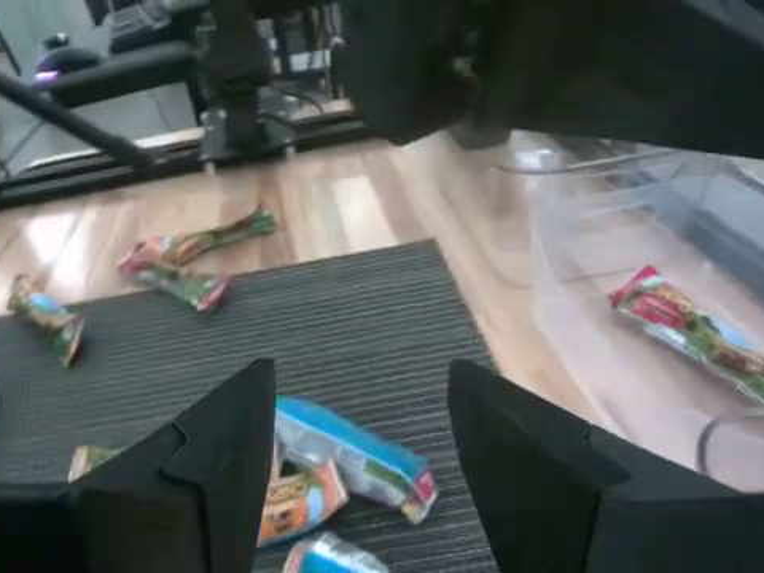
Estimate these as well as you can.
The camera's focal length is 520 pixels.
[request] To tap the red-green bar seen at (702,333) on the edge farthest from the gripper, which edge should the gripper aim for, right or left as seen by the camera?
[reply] right
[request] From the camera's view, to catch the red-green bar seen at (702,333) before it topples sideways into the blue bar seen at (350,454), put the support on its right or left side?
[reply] left
